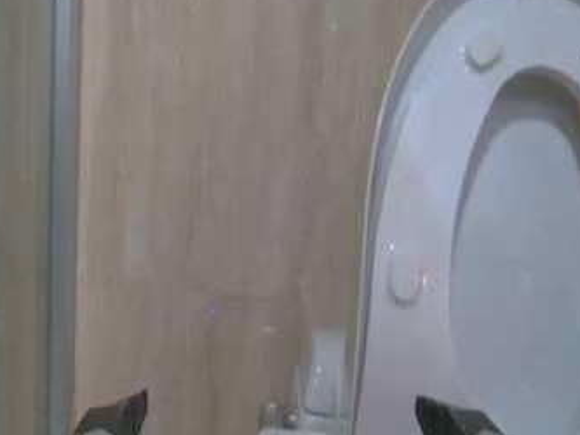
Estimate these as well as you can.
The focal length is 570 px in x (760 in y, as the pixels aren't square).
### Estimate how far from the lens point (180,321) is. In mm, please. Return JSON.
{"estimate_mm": 916}

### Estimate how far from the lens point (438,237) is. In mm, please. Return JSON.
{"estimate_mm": 584}

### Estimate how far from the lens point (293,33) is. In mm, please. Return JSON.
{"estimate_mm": 883}

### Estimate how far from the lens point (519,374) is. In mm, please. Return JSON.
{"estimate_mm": 651}

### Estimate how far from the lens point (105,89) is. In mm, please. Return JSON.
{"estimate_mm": 881}

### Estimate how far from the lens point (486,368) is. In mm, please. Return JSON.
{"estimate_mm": 645}

